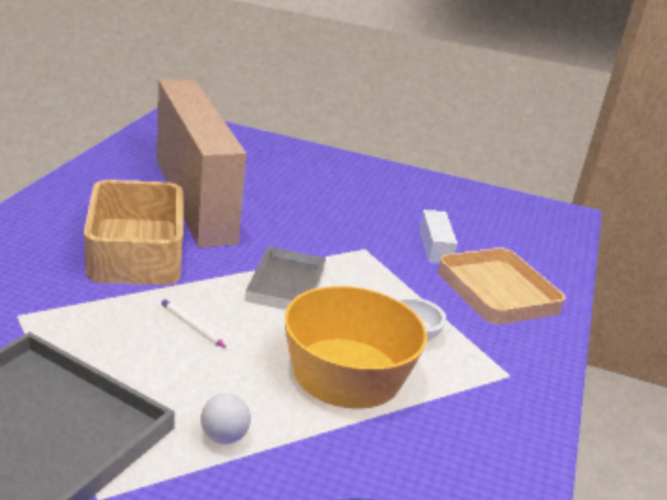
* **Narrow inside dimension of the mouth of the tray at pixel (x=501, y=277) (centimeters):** 9.2 cm
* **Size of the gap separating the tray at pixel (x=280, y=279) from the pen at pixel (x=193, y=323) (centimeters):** 6.5 cm
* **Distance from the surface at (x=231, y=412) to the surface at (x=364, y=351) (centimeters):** 18.7 cm
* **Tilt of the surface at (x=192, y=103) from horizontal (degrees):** 0 deg
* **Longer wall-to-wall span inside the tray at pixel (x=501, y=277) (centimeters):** 10.8 cm
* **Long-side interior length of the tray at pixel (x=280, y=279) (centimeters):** 8.5 cm
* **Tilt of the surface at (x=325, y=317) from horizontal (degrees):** 75 deg
